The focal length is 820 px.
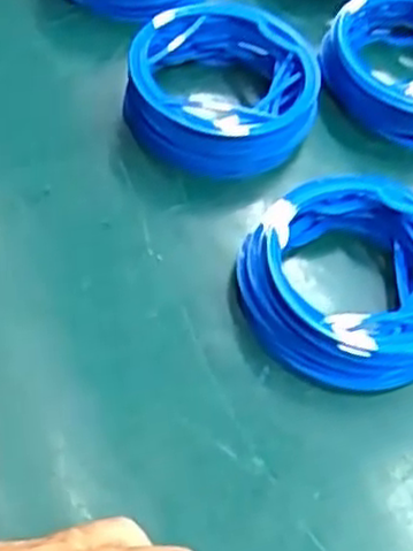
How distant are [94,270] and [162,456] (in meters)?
0.10

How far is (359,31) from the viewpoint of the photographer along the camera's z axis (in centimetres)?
51.2

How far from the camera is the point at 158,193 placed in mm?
426

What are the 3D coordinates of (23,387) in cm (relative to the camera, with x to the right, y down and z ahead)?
(-7.8, 4.7, 34.2)

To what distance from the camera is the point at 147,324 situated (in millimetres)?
378

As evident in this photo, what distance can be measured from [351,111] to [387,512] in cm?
25.1

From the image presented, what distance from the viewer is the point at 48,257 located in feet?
1.27

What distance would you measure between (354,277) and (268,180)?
2.77 inches

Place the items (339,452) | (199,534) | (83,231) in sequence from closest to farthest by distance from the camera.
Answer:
(199,534) < (339,452) < (83,231)

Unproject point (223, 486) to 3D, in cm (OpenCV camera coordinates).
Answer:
(0.7, 8.6, 33.2)

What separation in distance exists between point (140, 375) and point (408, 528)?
0.13 m

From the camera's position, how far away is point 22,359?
0.35 m

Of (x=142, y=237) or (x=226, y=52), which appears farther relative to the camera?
(x=226, y=52)

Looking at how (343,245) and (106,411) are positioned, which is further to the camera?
(343,245)

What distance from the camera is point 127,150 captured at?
44.4cm

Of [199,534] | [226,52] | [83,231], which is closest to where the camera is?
[199,534]

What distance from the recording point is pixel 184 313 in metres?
0.39

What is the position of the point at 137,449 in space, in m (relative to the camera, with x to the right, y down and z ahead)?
(-0.028, 0.072, 0.333)

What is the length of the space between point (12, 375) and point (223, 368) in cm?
9.5

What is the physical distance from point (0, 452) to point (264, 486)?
4.29 inches

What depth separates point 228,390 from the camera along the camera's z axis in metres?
0.36

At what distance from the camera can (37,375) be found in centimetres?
34.6

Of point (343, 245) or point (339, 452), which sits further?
point (343, 245)
